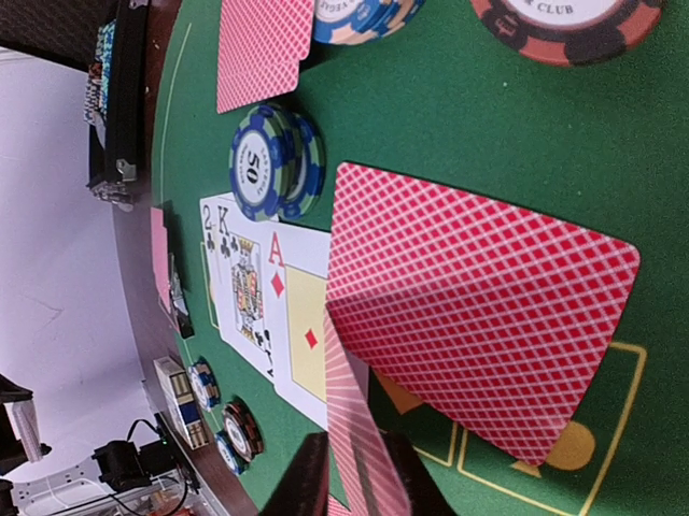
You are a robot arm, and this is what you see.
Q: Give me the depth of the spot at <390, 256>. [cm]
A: 10.4 cm
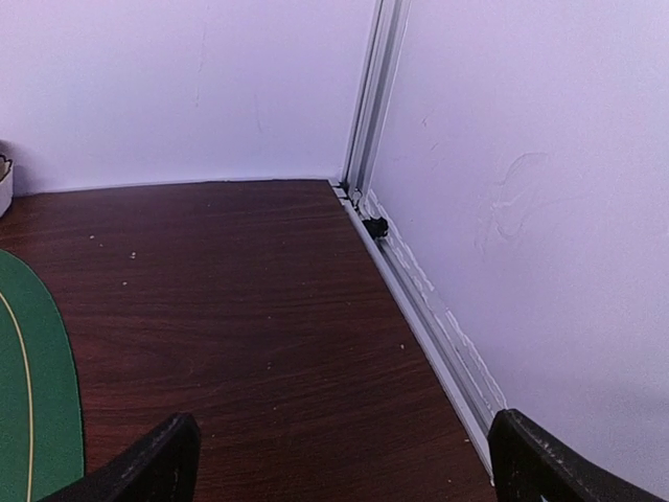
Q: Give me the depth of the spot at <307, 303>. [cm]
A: 27.5 cm
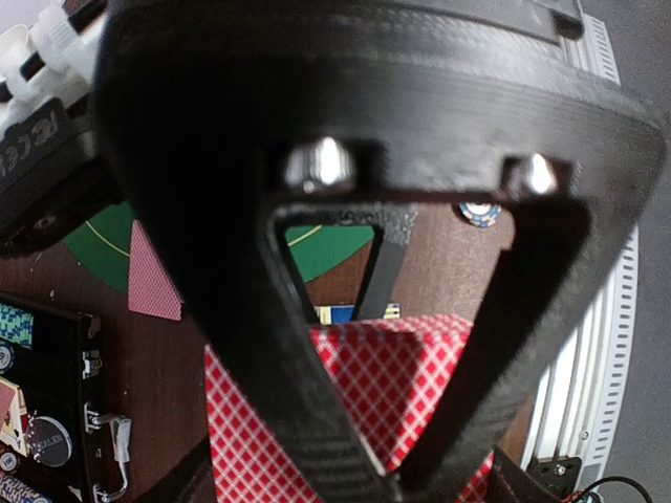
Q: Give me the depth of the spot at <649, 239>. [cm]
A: 31.1 cm
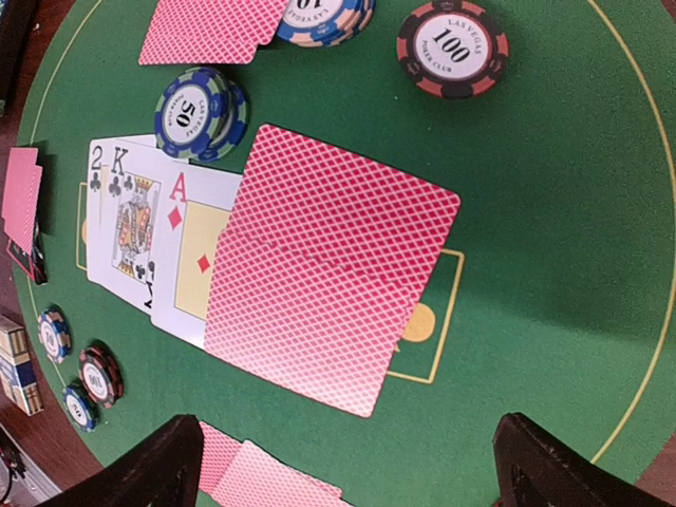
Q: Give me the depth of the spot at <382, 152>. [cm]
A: 13.3 cm
